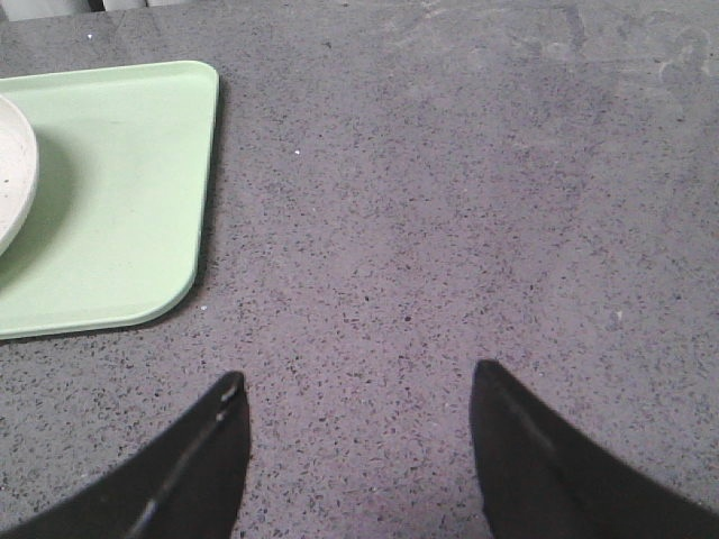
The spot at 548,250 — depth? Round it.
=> 0.33 meters
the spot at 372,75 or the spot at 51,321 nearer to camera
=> The spot at 51,321
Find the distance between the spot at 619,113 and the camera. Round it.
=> 0.42 meters
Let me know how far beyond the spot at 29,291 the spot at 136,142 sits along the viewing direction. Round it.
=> 0.09 meters
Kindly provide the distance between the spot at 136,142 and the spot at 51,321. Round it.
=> 0.16 meters
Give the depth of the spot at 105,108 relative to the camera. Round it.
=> 0.46 meters
